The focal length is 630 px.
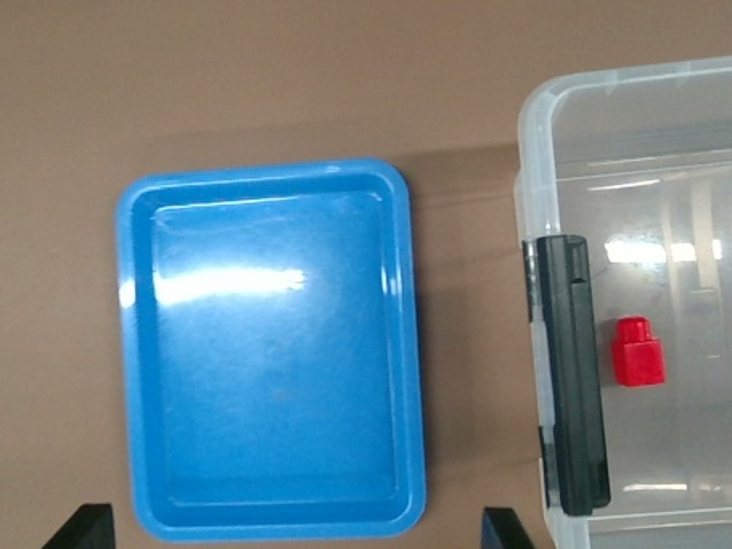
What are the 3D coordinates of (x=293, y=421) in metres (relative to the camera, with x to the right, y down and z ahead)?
(-0.068, 0.137, 0.574)

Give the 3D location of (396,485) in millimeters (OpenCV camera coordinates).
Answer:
(28, 193, 563)

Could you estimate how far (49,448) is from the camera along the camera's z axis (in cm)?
57.7

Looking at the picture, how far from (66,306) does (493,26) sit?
47.8cm

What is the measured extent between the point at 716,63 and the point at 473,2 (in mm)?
246

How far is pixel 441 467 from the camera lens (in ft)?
1.862

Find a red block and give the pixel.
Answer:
[639, 351]

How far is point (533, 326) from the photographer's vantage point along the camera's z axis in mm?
415

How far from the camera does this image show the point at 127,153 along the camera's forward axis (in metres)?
0.589

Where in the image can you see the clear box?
(534, 124)

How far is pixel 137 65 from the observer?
593mm

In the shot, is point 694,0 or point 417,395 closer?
point 417,395

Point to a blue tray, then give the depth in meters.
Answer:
(131, 364), 0.554 meters

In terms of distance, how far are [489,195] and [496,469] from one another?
0.250 m

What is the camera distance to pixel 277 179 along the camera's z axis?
1.827ft

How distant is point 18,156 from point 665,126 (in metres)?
0.577

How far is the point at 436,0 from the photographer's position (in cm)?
58.9

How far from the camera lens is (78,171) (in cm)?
59.0
